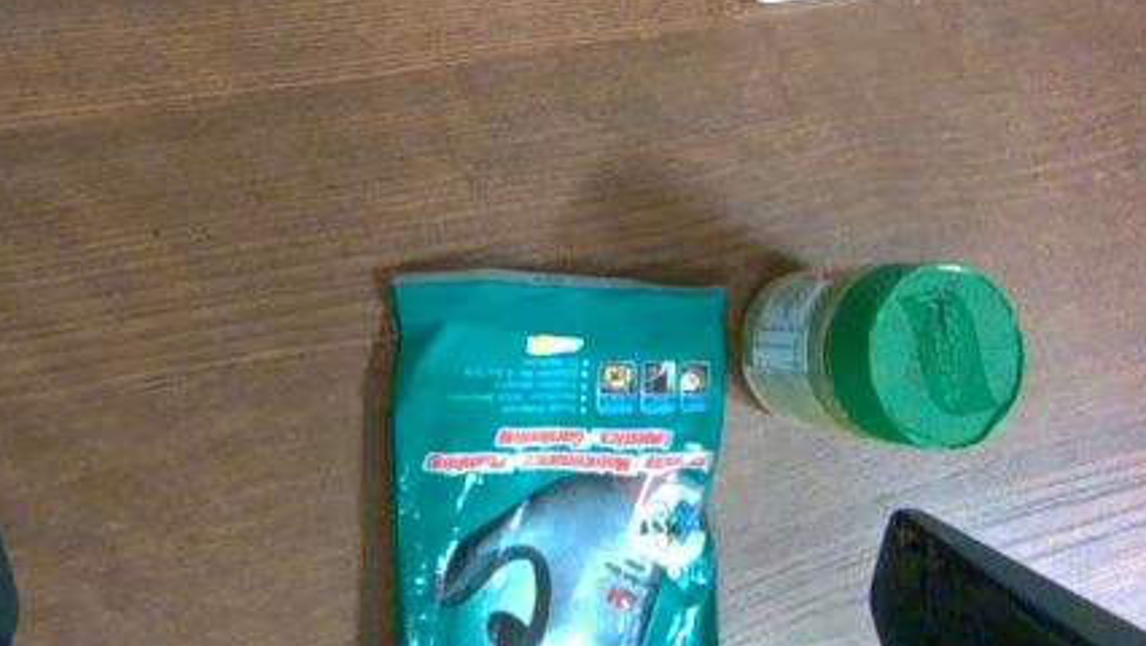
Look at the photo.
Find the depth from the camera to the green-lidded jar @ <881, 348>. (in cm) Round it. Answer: 30 centimeters
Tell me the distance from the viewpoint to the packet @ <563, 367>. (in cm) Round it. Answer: 34 centimeters
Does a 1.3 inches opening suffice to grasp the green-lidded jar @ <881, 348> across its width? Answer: no
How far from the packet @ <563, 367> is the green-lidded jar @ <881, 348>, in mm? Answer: 113 millimeters
